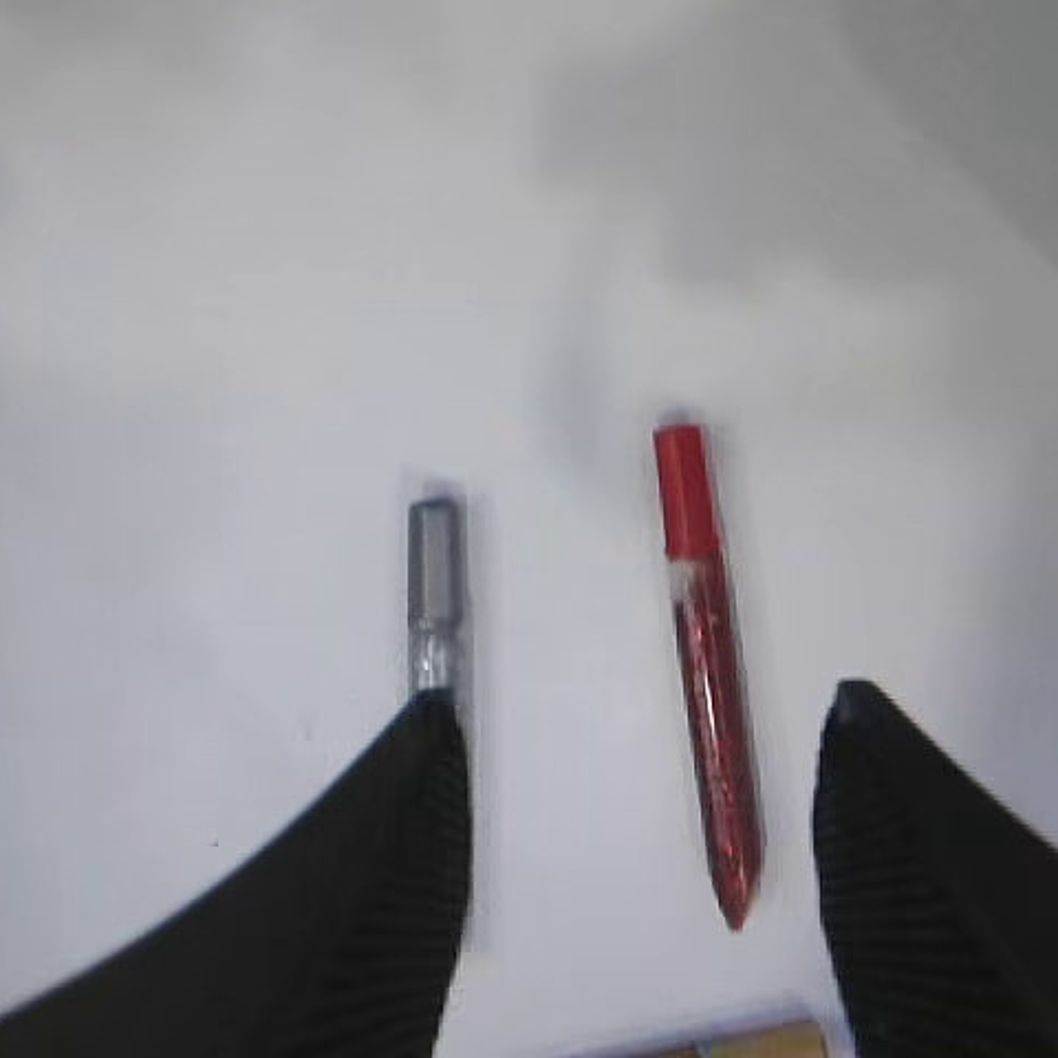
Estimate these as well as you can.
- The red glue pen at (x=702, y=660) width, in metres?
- Approximately 0.016 metres
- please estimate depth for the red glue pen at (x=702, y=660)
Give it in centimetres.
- Approximately 26.0 centimetres
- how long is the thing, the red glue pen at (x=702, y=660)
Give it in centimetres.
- Approximately 12.3 centimetres
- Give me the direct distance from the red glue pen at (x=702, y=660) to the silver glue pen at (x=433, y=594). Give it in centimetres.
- Approximately 6.8 centimetres
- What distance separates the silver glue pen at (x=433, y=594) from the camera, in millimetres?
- Approximately 268 millimetres
